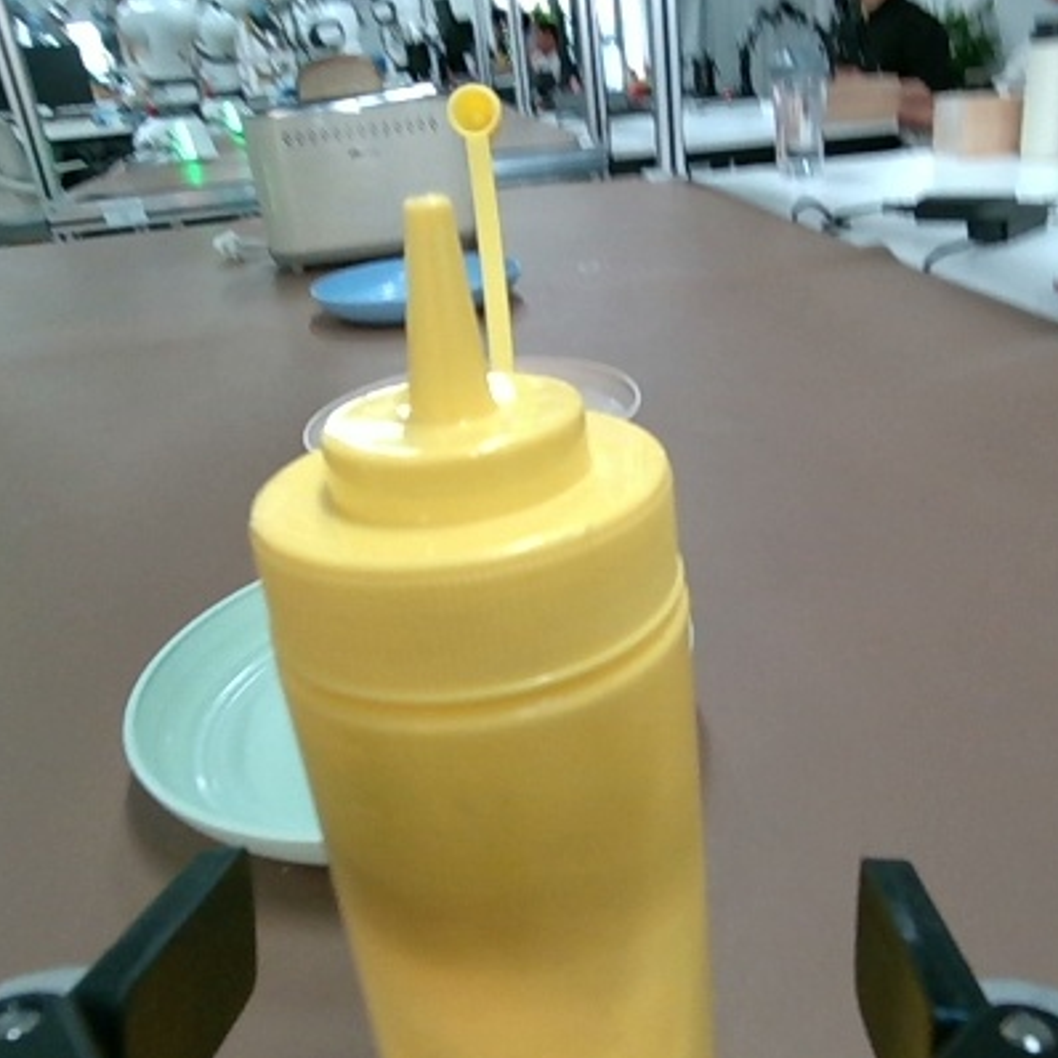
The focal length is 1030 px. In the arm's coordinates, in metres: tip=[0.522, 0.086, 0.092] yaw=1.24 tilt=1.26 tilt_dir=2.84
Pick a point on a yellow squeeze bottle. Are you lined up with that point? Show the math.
Yellow squeeze bottle: at (471, 556)
Where the gripper would land if it went straight down: (566, 881)
Offset right in the picture ≈ -0.003 m
Offset up in the picture ≈ -0.012 m (measured parallel to the ground, though from here the point appears above the landing spot)
Picture right, in the arm's axes = (cos(yaw), sin(yaw)) = (cos(1.24), sin(1.24)) = (0.325, 0.946)
Picture up, in the arm's axes = (-sin(yaw), cos(yaw)) = (-0.946, 0.325)
Move = offset right * picture right + offset up * picture up = -0.003 * (0.325, 0.946) + (-0.012) * (-0.946, 0.325) = (0.010, -0.007) m
Goal = tip + move = (0.522, 0.086) + (0.010, -0.007) = (0.532, 0.079) m
Distance to move = sqrt(0.010^2 + (-0.007)^2) = 0.012 m
Lined up (within 0.02 m)? 0.012 < 0.02, so yes
